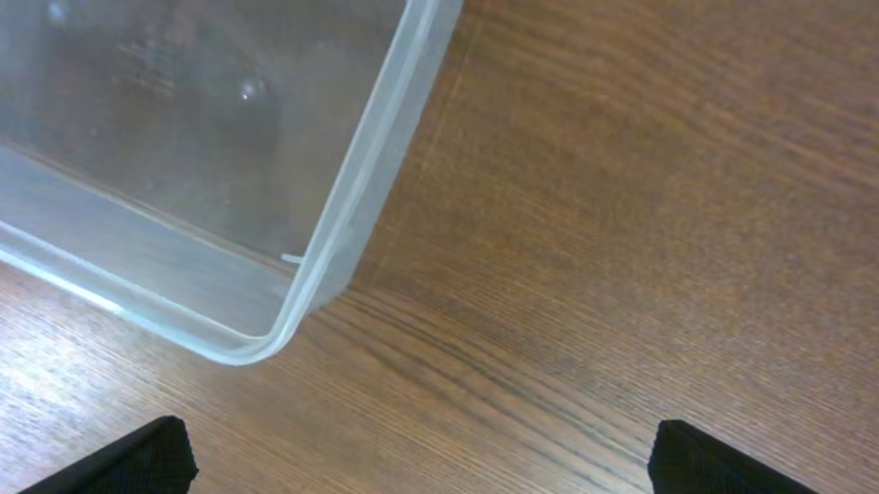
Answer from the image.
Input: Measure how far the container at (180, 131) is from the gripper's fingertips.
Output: The gap is 0.229 meters.
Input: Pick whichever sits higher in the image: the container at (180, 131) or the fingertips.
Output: In the image, the container at (180, 131) appears higher than the fingertips.
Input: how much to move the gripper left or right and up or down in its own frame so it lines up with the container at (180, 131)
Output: You'd move 0.126 meters to the left and 0.030 meters up.
